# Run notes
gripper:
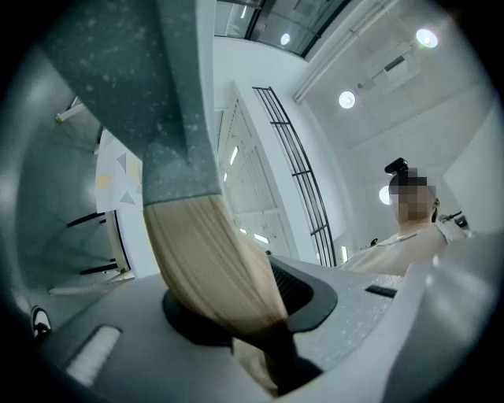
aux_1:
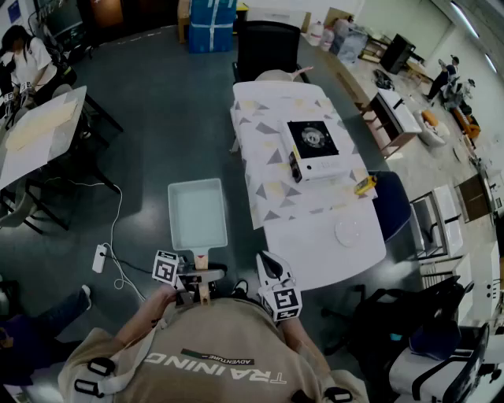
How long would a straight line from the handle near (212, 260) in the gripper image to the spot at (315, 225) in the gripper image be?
10.5 feet
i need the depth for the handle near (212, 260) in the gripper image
0.2 feet
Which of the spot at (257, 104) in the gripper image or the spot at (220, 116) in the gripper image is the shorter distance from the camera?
the spot at (257, 104) in the gripper image
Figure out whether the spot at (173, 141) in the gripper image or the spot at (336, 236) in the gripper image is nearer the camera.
the spot at (173, 141) in the gripper image
